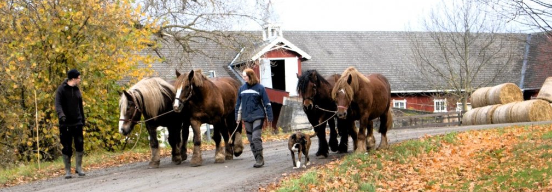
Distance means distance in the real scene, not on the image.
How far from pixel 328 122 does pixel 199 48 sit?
13395mm

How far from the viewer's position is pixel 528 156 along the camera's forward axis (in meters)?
14.1

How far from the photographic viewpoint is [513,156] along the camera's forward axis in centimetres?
1450

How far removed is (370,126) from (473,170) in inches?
111

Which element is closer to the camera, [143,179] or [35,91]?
[143,179]

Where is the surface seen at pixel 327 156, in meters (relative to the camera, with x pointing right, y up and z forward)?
(1.04, -1.20, 15.68)

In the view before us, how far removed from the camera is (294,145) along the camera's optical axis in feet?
44.8

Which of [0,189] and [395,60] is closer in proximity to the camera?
[0,189]

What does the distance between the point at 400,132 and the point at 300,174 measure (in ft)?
46.8

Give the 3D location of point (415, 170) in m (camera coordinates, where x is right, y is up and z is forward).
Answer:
(2.43, -1.30, 13.76)

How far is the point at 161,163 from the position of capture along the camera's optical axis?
643 inches

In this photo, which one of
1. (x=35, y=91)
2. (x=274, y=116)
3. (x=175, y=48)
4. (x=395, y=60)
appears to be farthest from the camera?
(x=395, y=60)

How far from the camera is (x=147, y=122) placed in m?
14.7

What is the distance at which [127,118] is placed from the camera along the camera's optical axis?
46.8ft

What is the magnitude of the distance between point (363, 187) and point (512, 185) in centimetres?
227

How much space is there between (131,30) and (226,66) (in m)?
24.3

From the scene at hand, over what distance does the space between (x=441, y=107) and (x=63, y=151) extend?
3735 centimetres

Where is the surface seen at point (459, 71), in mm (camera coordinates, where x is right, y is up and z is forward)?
(10958, 1491, 47218)

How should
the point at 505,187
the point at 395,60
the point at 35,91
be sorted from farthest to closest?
the point at 395,60 > the point at 35,91 > the point at 505,187

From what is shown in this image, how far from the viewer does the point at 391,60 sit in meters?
50.5

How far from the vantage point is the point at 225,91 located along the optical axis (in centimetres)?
1580

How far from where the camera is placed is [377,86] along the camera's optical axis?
16020 mm
